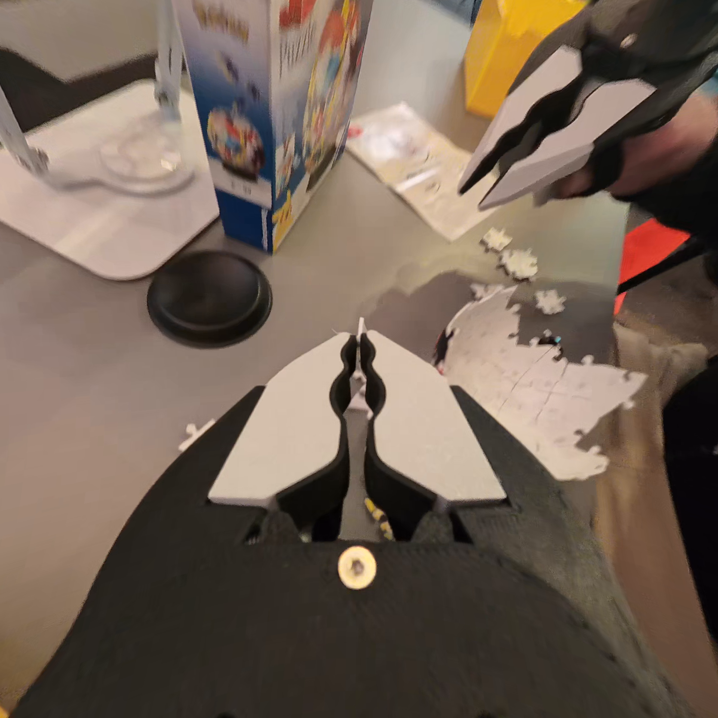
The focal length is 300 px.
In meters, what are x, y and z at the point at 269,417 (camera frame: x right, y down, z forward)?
(-0.025, 0.016, 0.083)

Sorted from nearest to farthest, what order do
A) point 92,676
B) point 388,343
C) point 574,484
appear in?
1. point 92,676
2. point 388,343
3. point 574,484

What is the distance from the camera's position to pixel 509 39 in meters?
0.387

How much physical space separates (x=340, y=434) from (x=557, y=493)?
5.0 centimetres

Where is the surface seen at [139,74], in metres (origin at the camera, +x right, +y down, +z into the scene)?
(-0.241, -0.312, 0.331)

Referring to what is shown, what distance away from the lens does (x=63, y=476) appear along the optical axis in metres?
0.176

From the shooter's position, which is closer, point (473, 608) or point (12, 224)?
point (473, 608)

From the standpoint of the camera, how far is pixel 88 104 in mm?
297

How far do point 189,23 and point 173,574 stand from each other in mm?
229

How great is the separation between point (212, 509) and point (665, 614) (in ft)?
1.130

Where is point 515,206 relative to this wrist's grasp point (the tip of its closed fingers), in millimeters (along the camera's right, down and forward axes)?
(205, -190, 252)

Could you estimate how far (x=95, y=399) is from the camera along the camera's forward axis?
19.6cm

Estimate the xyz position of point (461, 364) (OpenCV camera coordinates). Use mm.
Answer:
(89, 5, 263)

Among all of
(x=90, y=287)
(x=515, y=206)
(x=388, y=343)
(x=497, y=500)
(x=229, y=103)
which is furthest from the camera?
(x=515, y=206)

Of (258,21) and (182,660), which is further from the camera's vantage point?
(258,21)

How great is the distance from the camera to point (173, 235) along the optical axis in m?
0.255

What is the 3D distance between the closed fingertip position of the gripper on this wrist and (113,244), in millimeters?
232

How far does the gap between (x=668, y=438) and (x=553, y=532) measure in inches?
14.40

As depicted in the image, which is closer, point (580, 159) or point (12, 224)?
point (580, 159)

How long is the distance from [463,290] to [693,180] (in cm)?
18.9

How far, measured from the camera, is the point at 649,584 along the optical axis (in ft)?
0.764

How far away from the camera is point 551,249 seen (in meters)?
0.373

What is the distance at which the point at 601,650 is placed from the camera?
0.041 metres

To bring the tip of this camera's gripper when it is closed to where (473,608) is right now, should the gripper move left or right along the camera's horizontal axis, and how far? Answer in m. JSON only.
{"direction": "right", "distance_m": 0.017}

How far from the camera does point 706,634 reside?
222 millimetres

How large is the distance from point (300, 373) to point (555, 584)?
79mm

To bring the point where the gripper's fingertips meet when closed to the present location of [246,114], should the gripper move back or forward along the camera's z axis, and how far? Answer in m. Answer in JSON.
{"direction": "forward", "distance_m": 0.034}
